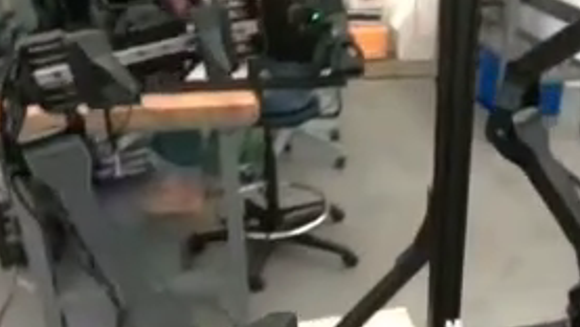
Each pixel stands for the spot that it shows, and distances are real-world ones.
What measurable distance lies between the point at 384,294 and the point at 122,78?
46.5cm

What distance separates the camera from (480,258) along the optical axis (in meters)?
2.661

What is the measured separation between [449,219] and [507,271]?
193.0 centimetres

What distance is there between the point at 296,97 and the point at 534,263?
114.7cm

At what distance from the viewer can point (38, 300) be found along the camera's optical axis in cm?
255.3

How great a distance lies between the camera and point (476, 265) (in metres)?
2.611

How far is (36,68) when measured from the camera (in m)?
0.562

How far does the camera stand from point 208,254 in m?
2.562

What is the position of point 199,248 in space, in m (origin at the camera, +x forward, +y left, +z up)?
(2.572, 0.313, -0.313)

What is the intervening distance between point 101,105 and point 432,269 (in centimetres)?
45.5

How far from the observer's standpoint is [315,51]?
7.009 feet

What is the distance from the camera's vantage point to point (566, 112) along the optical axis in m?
4.146

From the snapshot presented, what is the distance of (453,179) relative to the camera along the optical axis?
0.763 metres

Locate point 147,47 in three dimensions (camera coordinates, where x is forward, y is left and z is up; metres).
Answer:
(0.587, 0.109, 0.091)

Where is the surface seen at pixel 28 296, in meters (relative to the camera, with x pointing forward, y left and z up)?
(2.587, 0.898, -0.476)

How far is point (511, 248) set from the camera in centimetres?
272.2
